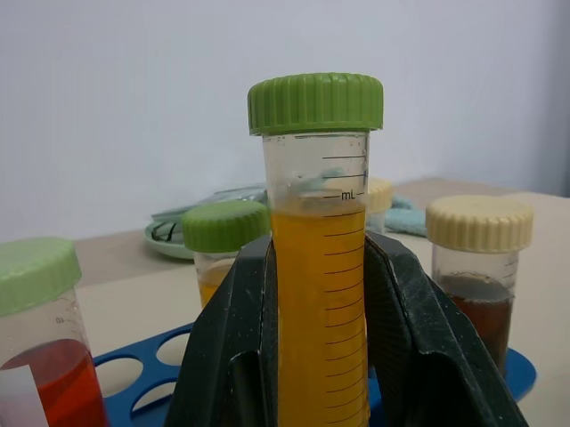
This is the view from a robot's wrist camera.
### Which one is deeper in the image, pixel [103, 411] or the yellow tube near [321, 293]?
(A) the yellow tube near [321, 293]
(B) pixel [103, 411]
B

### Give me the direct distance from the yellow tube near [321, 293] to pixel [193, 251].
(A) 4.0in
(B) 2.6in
B

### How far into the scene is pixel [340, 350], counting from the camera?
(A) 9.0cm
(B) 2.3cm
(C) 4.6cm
A

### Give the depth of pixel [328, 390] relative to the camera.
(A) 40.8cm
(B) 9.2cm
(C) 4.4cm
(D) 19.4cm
B

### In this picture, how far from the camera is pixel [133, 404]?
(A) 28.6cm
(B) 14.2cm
B

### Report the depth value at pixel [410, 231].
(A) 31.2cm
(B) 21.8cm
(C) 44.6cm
C

